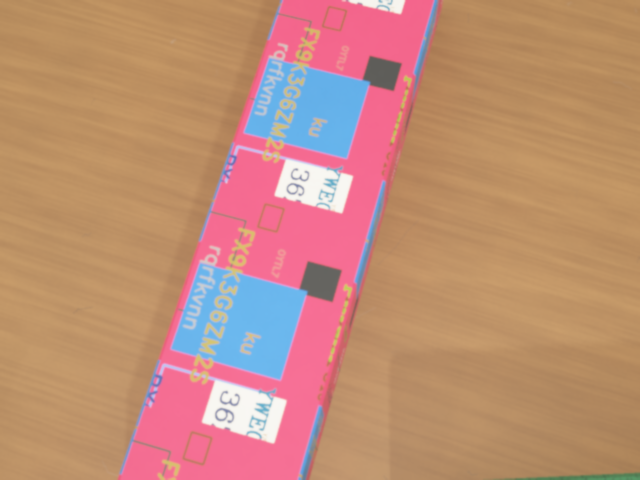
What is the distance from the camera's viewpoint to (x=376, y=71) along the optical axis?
0.866ft

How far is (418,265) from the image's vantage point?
0.283m

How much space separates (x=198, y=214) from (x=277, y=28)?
0.063 meters

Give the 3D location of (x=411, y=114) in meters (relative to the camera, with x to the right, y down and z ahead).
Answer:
(0.029, -0.040, 0.295)

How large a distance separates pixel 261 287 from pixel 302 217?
0.074ft

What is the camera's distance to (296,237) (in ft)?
0.819

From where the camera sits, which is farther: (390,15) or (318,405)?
(390,15)

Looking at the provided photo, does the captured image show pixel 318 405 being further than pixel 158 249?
No

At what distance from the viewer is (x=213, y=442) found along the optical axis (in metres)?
0.234

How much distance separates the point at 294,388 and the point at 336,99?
0.271 ft

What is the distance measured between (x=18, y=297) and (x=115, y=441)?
0.180 feet

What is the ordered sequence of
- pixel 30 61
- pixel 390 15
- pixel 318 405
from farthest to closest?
pixel 30 61 > pixel 390 15 > pixel 318 405

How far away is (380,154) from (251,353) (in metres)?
0.066

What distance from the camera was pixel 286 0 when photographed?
0.893 ft

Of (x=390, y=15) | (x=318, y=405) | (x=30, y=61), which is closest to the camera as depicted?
(x=318, y=405)

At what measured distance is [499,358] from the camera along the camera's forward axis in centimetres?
27.3

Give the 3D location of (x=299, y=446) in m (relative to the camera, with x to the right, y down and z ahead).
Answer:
(-0.005, 0.052, 0.233)

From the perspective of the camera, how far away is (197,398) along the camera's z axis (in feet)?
0.778

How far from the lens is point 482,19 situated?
0.308 m

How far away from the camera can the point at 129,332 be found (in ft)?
0.916

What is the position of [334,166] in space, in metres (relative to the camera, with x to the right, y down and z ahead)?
(0.004, -0.020, 0.256)

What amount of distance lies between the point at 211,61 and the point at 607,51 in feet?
0.428
